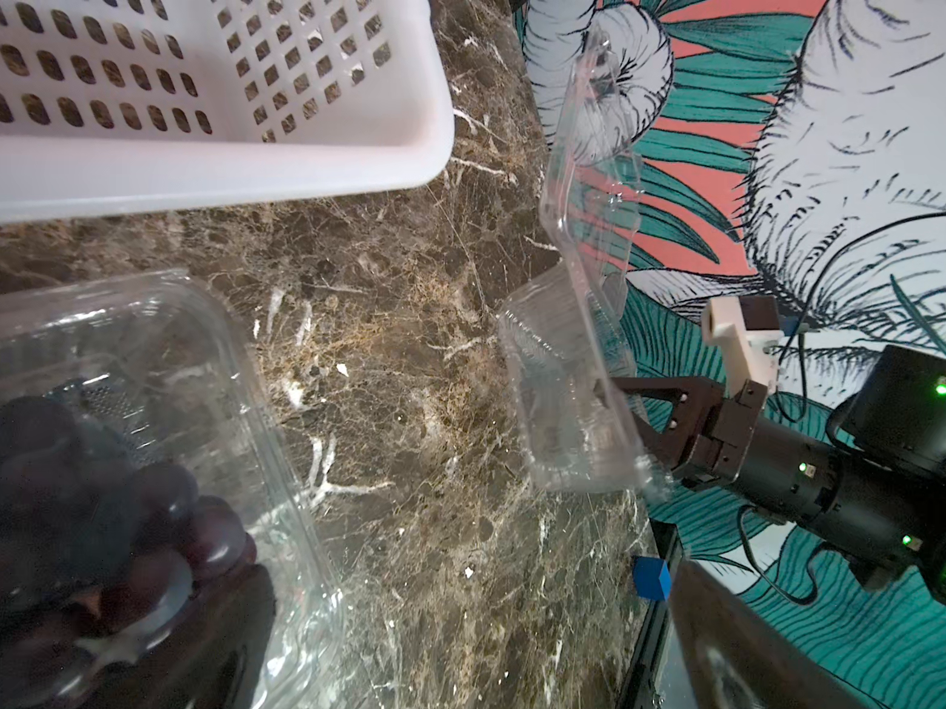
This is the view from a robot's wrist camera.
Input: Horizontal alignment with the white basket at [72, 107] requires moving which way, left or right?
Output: It's left for the white basket at [72, 107].
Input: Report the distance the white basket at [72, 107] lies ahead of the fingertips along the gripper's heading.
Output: 11.8 cm ahead.
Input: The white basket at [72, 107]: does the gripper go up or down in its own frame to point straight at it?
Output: You'd move up.
